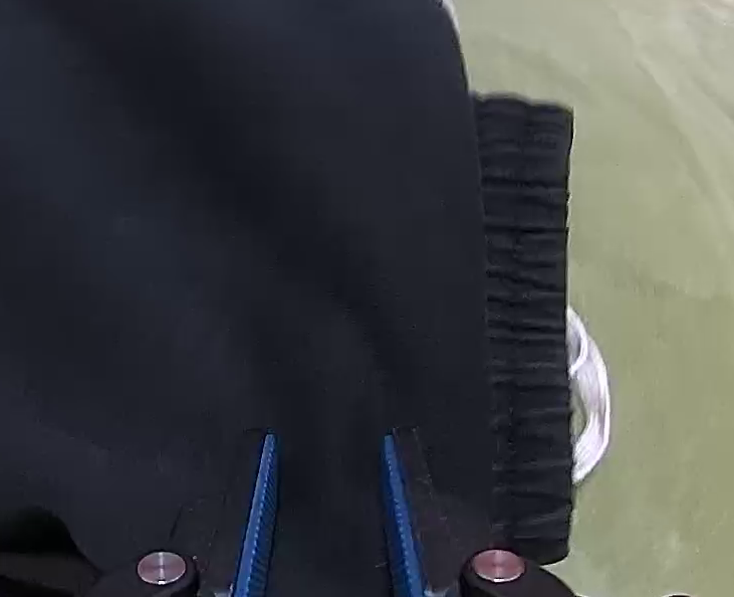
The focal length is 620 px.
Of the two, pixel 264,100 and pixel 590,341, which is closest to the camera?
Pixel 264,100.

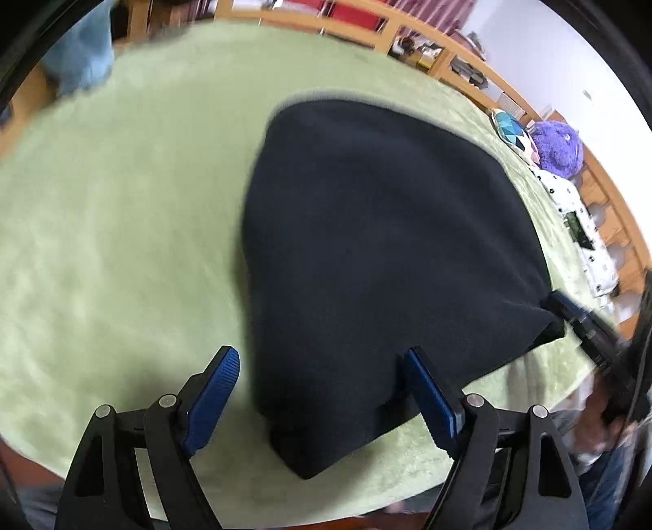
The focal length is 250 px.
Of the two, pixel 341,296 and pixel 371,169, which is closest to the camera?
Pixel 341,296.

